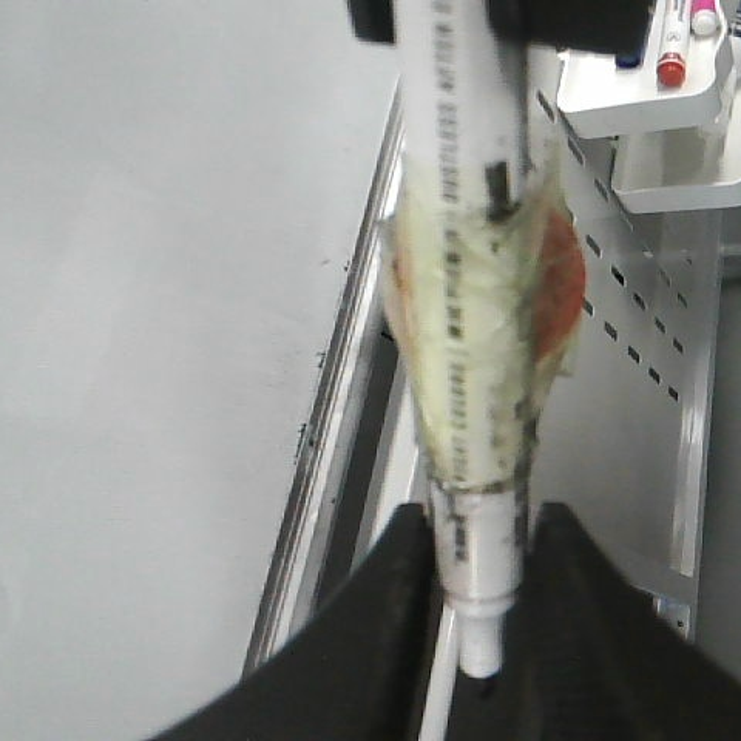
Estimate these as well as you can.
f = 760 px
What is the full left/right, up/down, forward/back move of the jaws toward the marker at 672,65? Answer in a sentence. The gripper-frame move from the fingertips to the marker at 672,65 is 4.2 inches right, 2.6 inches up and 13.1 inches forward.
